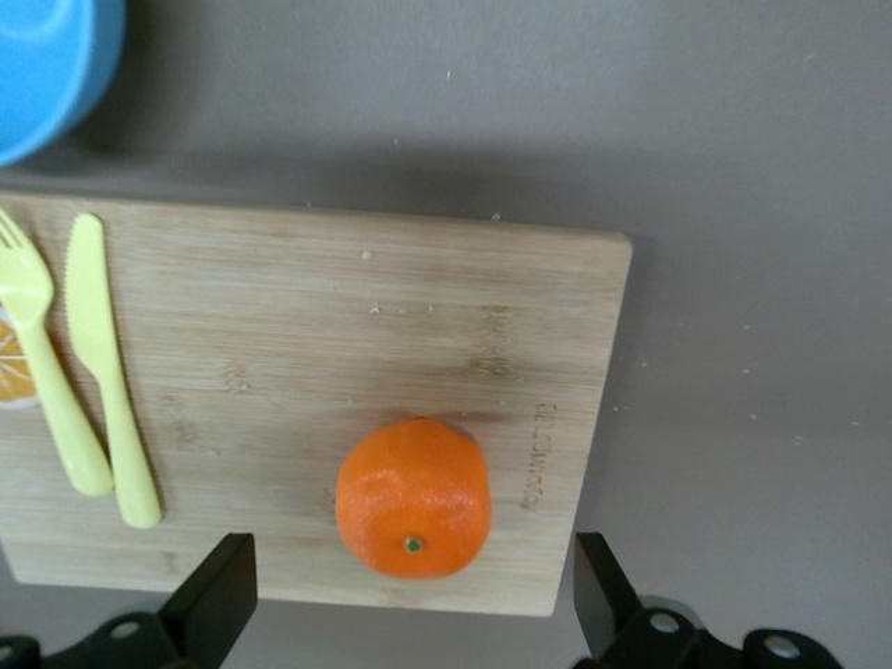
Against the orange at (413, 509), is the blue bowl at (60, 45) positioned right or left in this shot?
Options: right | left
left
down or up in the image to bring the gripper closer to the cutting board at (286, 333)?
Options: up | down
up
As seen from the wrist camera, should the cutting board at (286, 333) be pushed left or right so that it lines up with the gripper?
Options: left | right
right
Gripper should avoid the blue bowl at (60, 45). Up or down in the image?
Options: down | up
down
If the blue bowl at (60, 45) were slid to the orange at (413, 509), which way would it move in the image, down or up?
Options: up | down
down
